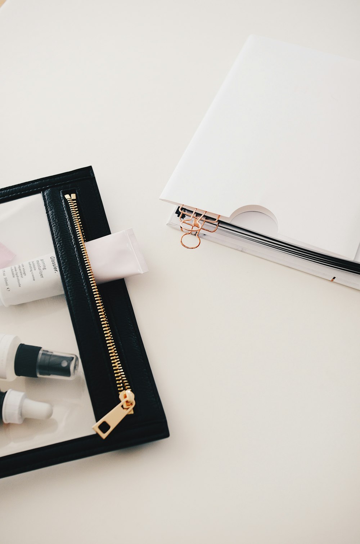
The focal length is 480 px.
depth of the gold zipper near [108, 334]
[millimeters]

~411 millimeters

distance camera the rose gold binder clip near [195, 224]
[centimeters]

~48.6 centimeters

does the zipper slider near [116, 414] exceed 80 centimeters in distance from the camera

No

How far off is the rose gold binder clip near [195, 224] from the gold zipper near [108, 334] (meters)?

~0.147 meters

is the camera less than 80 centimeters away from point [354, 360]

Yes

